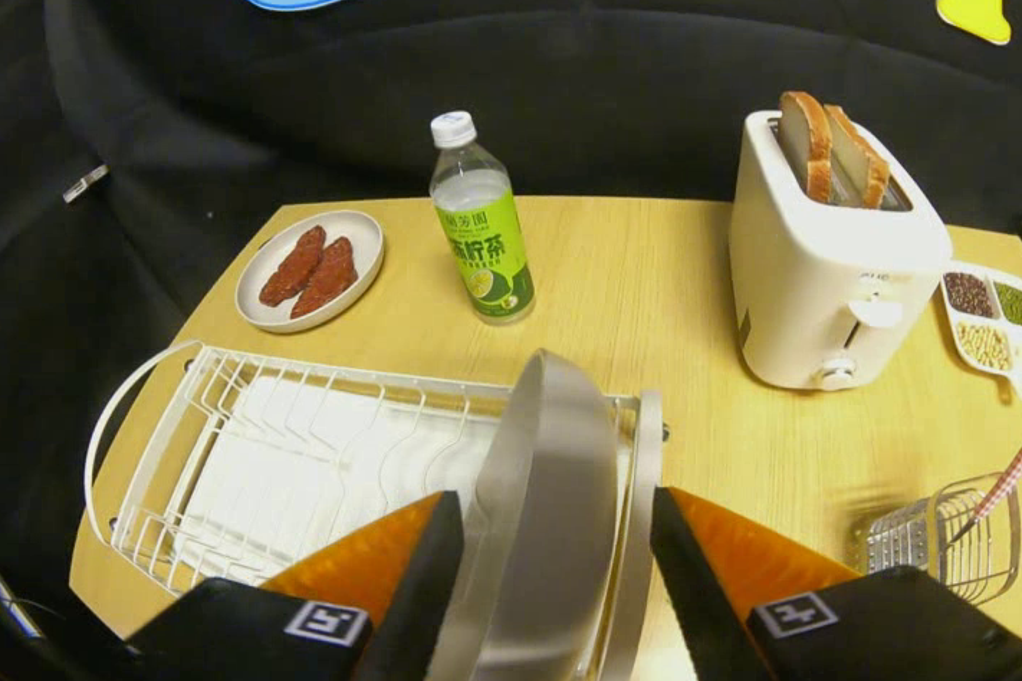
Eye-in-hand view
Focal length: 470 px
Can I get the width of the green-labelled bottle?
Looks like 0.057 meters.
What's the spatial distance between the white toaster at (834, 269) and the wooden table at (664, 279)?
approx 0.218 meters
